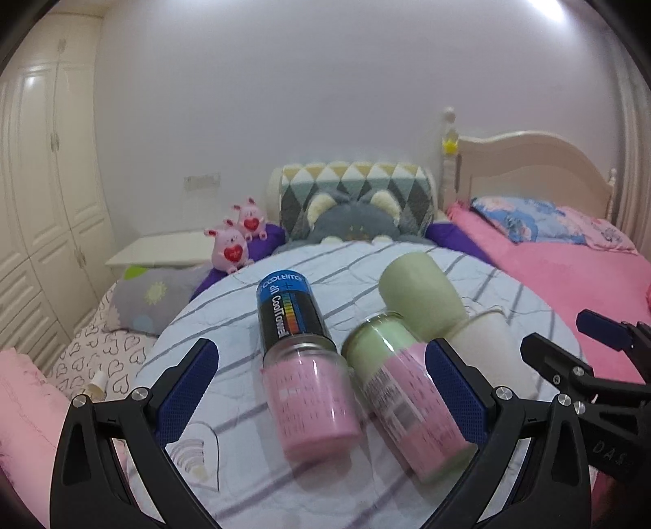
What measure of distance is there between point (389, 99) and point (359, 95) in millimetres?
139

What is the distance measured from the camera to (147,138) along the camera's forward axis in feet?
3.533

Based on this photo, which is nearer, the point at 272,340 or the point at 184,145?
the point at 272,340

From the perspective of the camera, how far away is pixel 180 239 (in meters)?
1.279

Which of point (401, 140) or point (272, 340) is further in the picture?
point (401, 140)

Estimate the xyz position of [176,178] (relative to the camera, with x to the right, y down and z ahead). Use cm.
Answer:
(-82.0, -51.0, 120.7)

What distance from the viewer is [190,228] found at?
135.8 cm

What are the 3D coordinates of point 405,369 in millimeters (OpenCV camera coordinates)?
(57, 68, 151)

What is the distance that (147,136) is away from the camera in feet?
3.516

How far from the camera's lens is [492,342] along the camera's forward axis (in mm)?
157

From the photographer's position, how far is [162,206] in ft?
4.256

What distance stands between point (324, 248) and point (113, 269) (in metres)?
1.396

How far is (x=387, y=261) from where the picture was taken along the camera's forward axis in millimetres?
407

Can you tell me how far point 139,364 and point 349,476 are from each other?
3.022 feet

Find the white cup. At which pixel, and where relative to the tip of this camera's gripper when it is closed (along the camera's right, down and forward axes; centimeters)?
(494, 346), offset (13.7, 2.7, 2.4)

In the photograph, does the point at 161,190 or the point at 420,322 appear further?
the point at 161,190

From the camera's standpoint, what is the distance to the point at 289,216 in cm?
103.8

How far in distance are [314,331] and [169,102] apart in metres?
1.488
